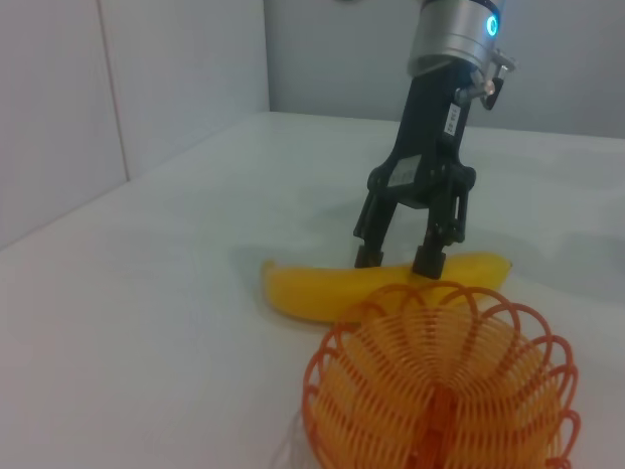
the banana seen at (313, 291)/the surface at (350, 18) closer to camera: the banana seen at (313, 291)
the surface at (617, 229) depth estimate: 553 mm
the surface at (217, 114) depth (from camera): 855 mm
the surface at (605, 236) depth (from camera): 543 mm
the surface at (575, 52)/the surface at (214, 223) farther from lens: the surface at (575, 52)
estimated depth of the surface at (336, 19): 924 mm
